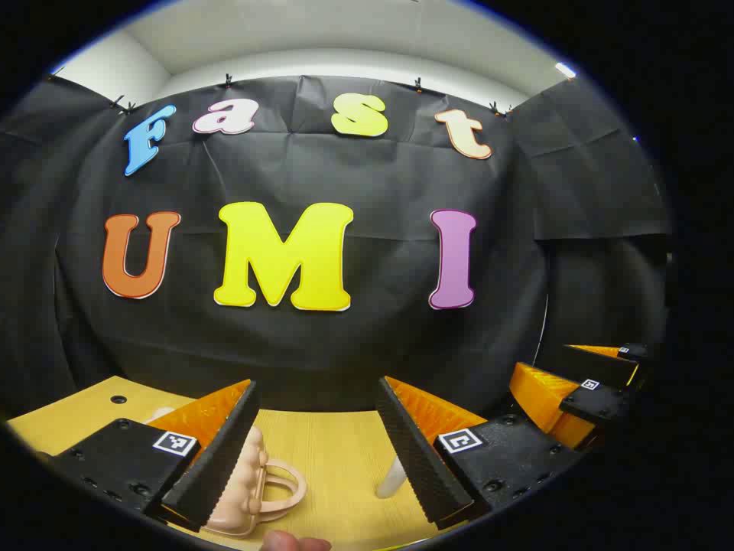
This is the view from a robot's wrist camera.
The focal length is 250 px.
I'd like to know which is nearer the camera: point (201, 146) or the yellow wooden table located at (339, 451).
A: point (201, 146)
B: the yellow wooden table located at (339, 451)
B: the yellow wooden table located at (339, 451)
Find the difference in distance from the camera, point (506, 351) versus point (373, 350).
A: 14.4 centimeters
B: 9.3 centimeters
C: 6.0 centimeters
D: 3.9 centimeters
B: 9.3 centimeters
For this image, determine the depth of point (489, 300).
A: 59.5 centimeters
B: 109.8 centimeters
A: 59.5 centimeters
Identify whichever of point (185, 337) and point (518, 277) lies farther from the camera.
A: point (518, 277)
B: point (185, 337)
A: point (518, 277)
What's the depth to point (384, 101)?
A: 87.1 centimeters
B: 212.7 centimeters
C: 136.1 centimeters
D: 55.7 centimeters
D: 55.7 centimeters
Give me the direct distance from point (185, 337) to the yellow wooden table located at (339, 451).
A: 86.7 centimeters
B: 42.5 centimeters
C: 176.8 centimeters
D: 360.6 centimeters
B: 42.5 centimeters
